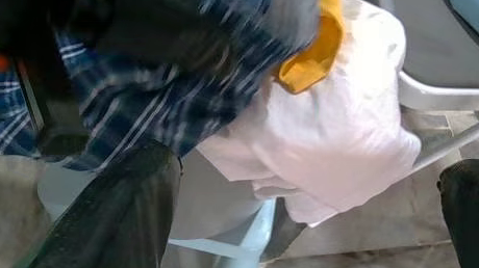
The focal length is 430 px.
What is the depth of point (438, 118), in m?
1.15
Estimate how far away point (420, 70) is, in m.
0.61
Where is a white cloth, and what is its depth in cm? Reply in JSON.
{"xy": [328, 146], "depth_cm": 26.9}
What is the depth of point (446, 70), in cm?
62.4
